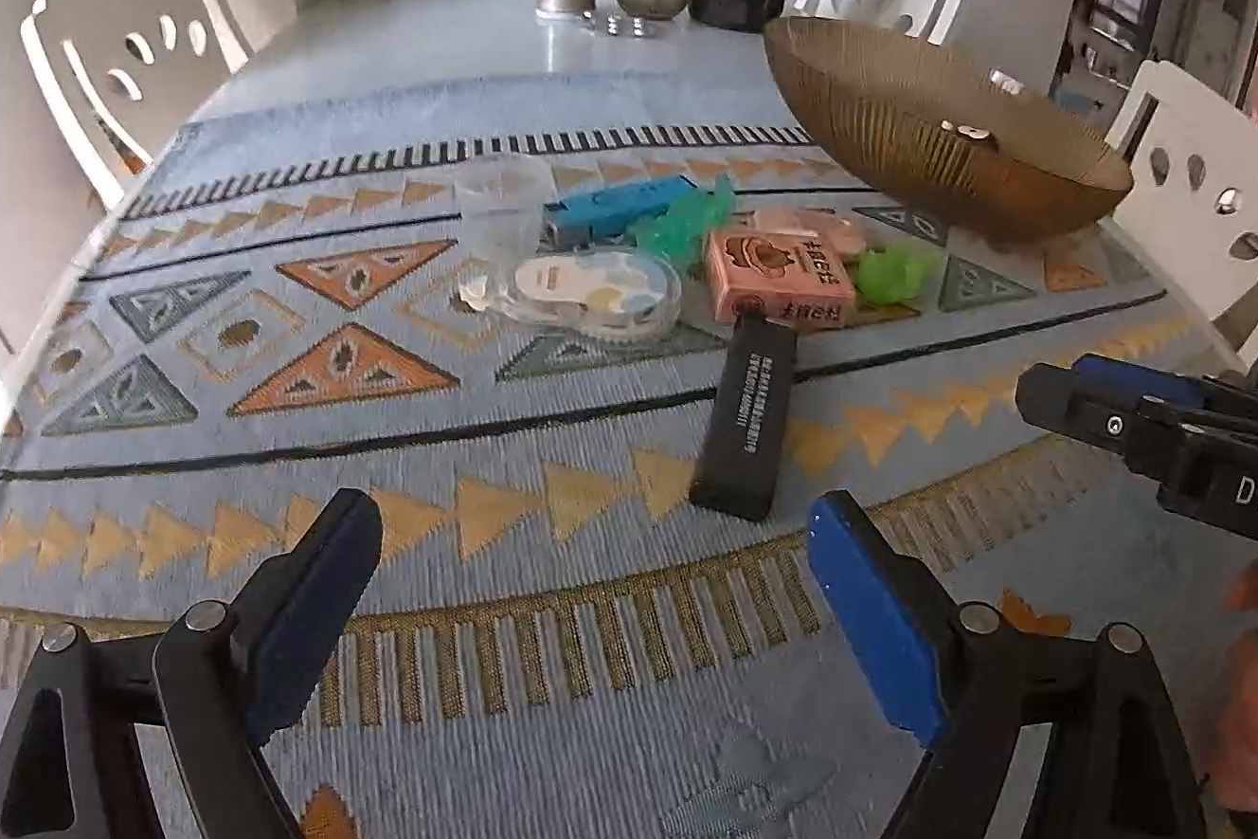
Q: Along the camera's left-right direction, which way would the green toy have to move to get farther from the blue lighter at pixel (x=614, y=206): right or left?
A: Right
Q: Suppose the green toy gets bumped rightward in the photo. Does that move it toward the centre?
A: No
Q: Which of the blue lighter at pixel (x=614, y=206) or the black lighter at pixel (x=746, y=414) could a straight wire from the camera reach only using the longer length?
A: The blue lighter
